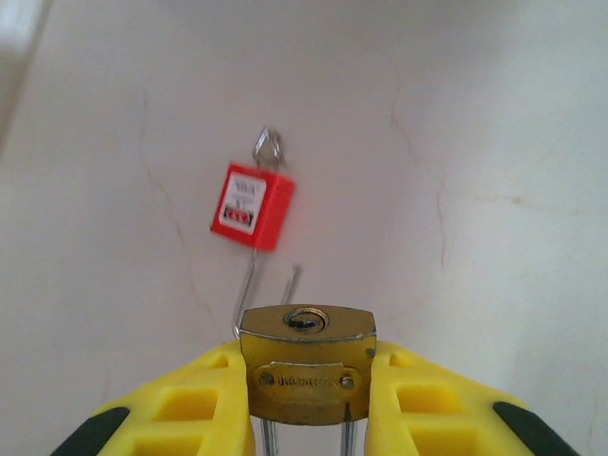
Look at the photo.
the surface at 209,113 camera distance - 27.5 cm
depth diff the surface at 342,126 - the surface at 579,304 - 6.7 cm
closer one (the surface at 87,395, the surface at 275,241) - The surface at 275,241
camera depth of the surface at 234,296 - 23.7 cm
est. distance the surface at 209,113 to the surface at 579,304 - 25.0 cm
spatial distance the surface at 87,395 to the surface at 275,241 - 20.1 cm
spatial distance the surface at 342,126 to the surface at 248,307 - 12.3 cm
